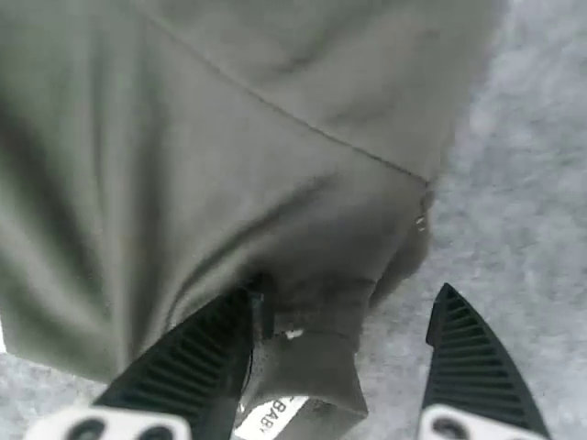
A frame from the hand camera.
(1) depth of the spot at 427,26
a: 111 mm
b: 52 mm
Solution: a
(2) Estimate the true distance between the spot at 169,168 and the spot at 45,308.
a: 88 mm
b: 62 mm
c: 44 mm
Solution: b
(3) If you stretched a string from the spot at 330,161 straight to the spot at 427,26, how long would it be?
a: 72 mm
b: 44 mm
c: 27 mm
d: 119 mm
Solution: b
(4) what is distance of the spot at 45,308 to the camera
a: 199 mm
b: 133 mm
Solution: b
